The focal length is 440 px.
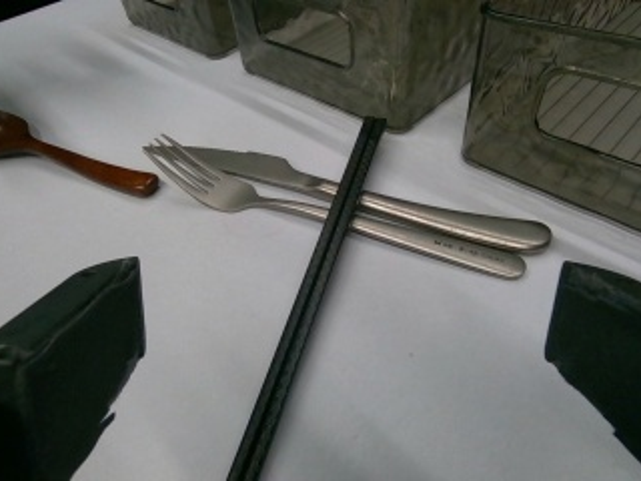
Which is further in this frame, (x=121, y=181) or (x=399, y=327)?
(x=121, y=181)

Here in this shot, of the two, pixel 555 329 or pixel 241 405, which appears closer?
pixel 555 329

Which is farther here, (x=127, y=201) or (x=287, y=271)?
(x=127, y=201)

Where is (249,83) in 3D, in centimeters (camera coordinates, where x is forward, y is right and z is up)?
(31.5, -5.2, 11.5)

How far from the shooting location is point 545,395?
14.8 centimetres

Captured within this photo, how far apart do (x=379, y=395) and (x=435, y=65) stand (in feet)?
0.596

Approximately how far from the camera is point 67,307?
0.202ft

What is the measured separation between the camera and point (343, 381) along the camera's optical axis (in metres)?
0.158

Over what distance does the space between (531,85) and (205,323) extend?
0.169 meters

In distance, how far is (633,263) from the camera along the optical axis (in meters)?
0.179

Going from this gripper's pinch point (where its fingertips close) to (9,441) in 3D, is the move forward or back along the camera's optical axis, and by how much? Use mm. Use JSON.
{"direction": "back", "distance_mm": 60}

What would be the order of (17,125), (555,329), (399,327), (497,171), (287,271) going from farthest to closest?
(17,125) → (497,171) → (287,271) → (399,327) → (555,329)

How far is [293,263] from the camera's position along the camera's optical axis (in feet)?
0.647

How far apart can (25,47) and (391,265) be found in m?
0.442

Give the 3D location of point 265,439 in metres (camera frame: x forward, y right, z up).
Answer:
(0.145, -0.019, -0.067)

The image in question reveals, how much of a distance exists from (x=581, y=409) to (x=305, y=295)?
0.333 ft

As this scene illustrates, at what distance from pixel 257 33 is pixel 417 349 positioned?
9.10 inches

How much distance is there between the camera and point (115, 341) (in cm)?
7.0

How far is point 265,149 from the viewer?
258 millimetres

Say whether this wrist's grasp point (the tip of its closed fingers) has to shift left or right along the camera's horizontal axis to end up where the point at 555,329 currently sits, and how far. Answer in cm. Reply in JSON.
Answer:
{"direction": "right", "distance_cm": 4.2}

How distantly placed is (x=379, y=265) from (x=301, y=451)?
3.27 inches

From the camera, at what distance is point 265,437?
14.5 centimetres

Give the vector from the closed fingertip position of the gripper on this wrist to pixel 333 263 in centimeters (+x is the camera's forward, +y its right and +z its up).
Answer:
(7.4, 0.2, -0.3)

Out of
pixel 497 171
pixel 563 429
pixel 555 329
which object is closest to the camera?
pixel 555 329

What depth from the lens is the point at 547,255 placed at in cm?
18.7

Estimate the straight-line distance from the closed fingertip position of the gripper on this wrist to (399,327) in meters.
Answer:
0.069

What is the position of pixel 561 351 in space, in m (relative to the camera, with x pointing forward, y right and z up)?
(0.086, 0.046, -0.021)
